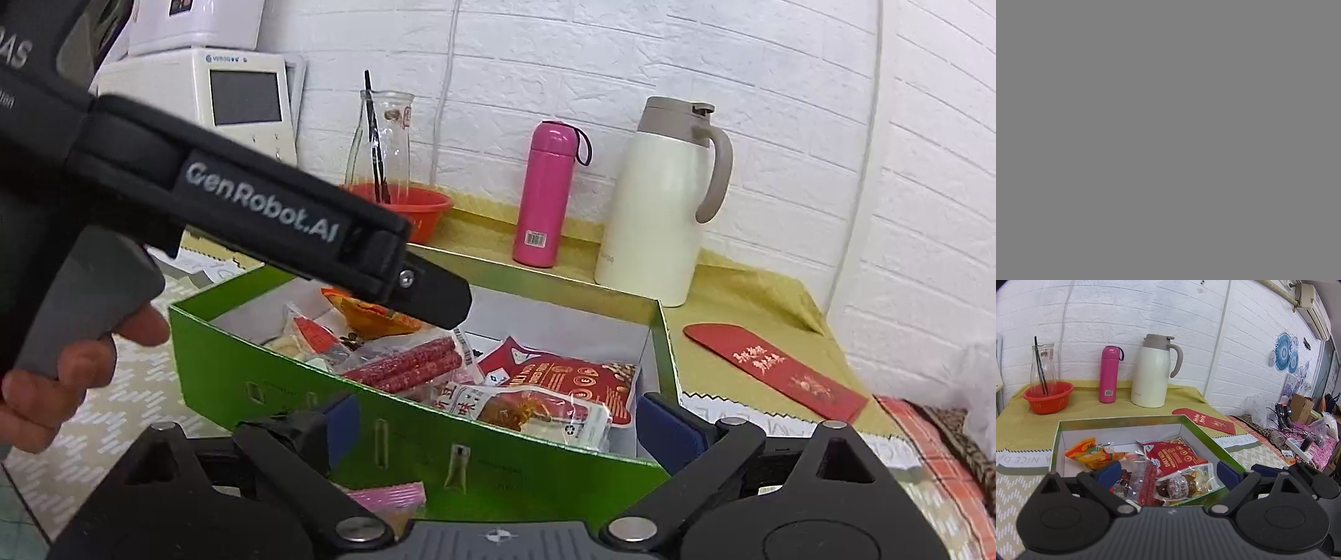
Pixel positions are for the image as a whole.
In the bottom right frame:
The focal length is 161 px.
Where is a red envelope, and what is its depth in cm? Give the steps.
Position in the image: (1205, 421)
Opposite edges: (1173, 410), (1235, 430)
Span in pixels = sqrt((1235 - 1173)**2 + (430 - 410)**2) = 65 px
Actual span ~ 22.9 cm
Depth = focal length * actual span / span in pixels = 161 * 22.9 / 65 = 56.7 cm
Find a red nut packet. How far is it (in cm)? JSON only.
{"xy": [1177, 455], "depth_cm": 29.7}
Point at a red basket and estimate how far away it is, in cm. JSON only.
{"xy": [1048, 397], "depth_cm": 33.6}
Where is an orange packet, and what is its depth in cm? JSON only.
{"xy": [1091, 452], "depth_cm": 23.9}
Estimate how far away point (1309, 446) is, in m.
0.608
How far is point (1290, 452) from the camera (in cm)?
61.1
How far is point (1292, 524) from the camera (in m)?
0.039
